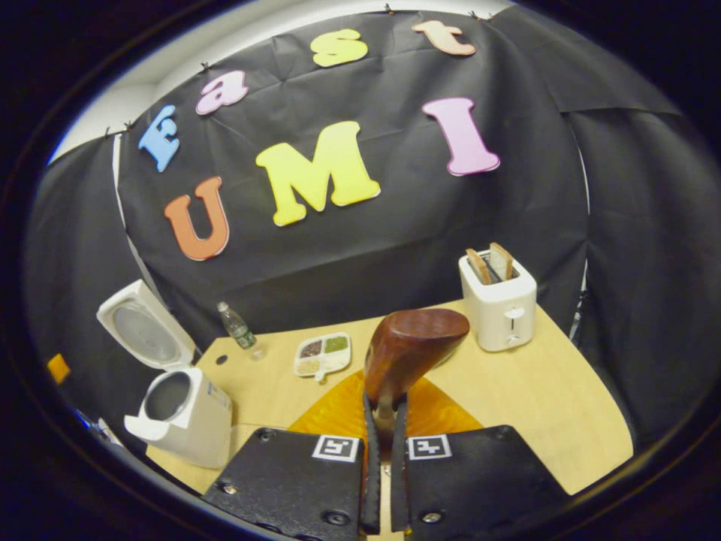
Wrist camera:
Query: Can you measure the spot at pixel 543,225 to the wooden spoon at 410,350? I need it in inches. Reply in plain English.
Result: A string stretched from the spot at pixel 543,225 to the wooden spoon at 410,350 would measure 33.3 in.
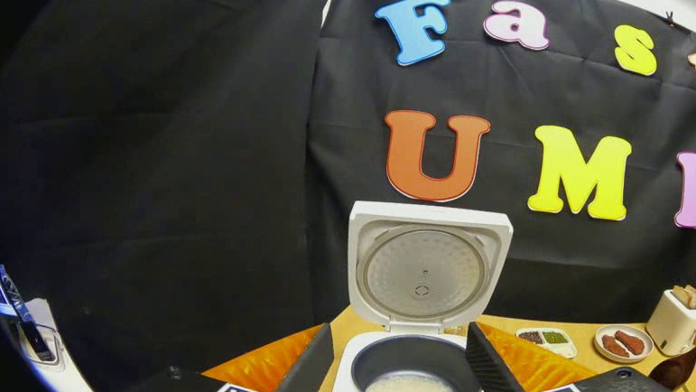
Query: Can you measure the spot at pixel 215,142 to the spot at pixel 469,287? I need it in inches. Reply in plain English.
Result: A string stretched from the spot at pixel 215,142 to the spot at pixel 469,287 would measure 28.4 in.
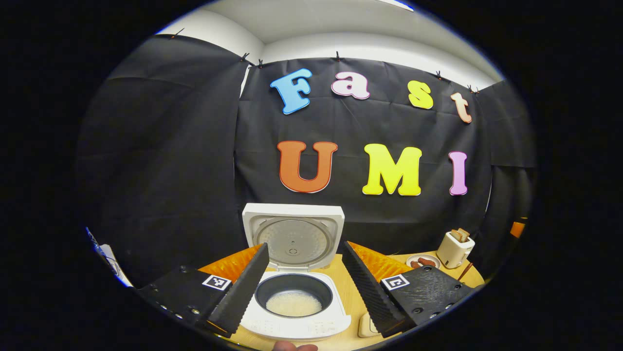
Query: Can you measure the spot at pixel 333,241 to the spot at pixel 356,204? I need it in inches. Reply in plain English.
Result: A string stretched from the spot at pixel 333,241 to the spot at pixel 356,204 would measure 18.5 in.
